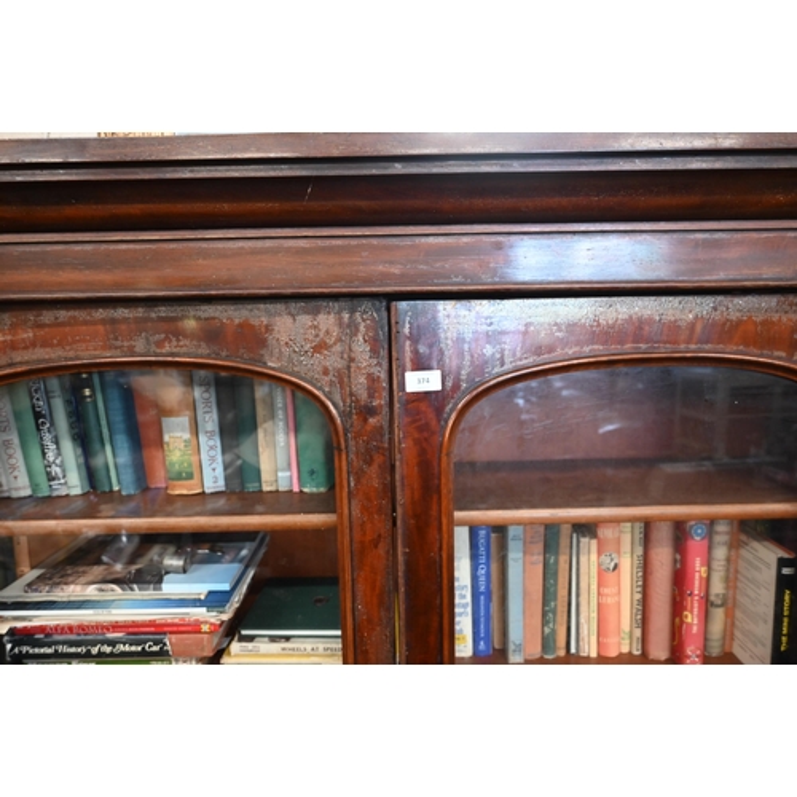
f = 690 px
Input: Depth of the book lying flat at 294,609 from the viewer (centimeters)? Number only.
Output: 107.3
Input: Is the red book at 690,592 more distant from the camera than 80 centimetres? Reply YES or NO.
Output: YES.
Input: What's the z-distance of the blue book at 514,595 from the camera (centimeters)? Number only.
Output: 110.7
